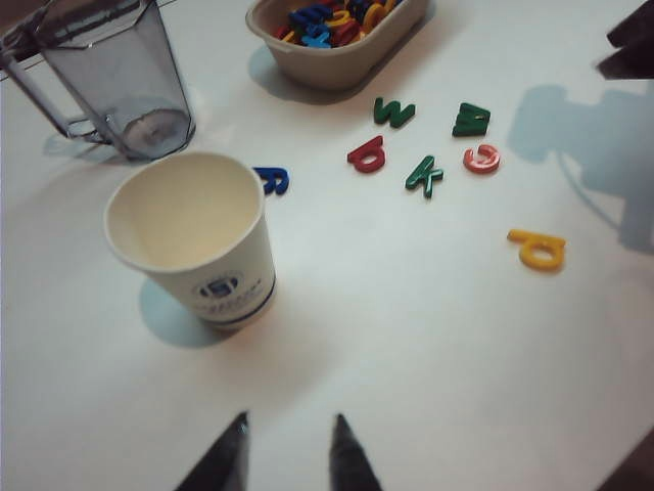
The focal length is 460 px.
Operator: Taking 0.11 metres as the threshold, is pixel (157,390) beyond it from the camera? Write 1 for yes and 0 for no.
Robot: 1
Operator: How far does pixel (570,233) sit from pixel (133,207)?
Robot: roughly 25.1 centimetres
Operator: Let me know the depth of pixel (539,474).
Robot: roughly 21.6 centimetres
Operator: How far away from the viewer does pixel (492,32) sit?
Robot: roughly 40.8 centimetres
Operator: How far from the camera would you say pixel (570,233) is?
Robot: roughly 28.7 centimetres
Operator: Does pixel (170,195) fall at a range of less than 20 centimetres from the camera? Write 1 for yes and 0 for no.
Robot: 0
